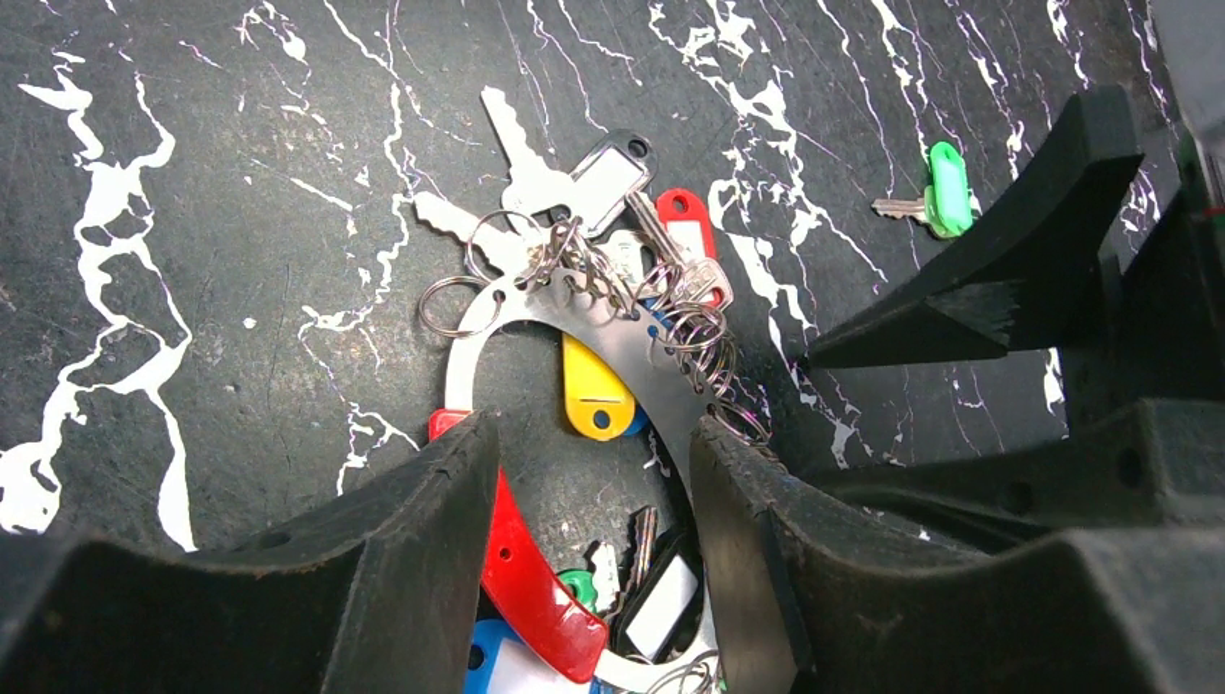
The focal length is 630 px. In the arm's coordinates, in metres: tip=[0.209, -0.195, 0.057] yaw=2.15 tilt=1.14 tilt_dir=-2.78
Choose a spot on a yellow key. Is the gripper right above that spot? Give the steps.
Yellow key: pixel (601, 404)
Going straight down, the gripper lands at: (532, 440)
Error right in the picture ≈ 0.019 m
Error up in the picture ≈ 0.010 m
Picture right, in the arm's axes = (cos(yaw), sin(yaw)) = (cos(2.15), sin(2.15)) = (-0.547, 0.837)
Picture up, in the arm's axes = (-sin(yaw), cos(yaw)) = (-0.837, -0.547)
Move = error right × picture right + error up × picture up = 0.019 × (-0.547, 0.837) + 0.010 × (-0.837, -0.547) = (-0.019, 0.010) m
Target = tip + move = (0.209, -0.195) + (-0.019, 0.010) = (0.190, -0.185) m
Distance to move = √((-0.019)² + 0.010²) = 0.021 m
Lined up (within 0.02 m)? 0.021 ≥ 0.02, so no
